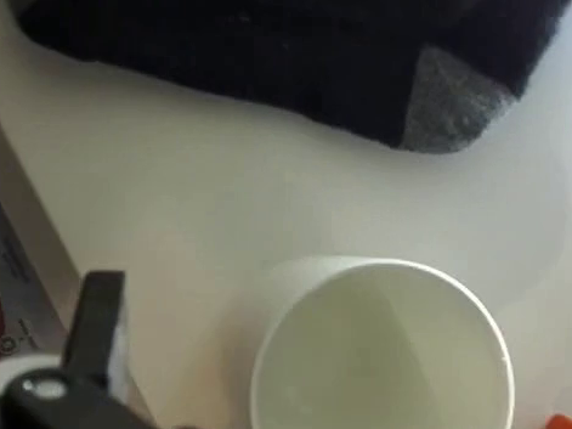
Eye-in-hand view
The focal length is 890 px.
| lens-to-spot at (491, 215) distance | 0.41 metres |
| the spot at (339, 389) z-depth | 0.38 metres |
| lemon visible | false |
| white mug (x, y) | (381, 380) |
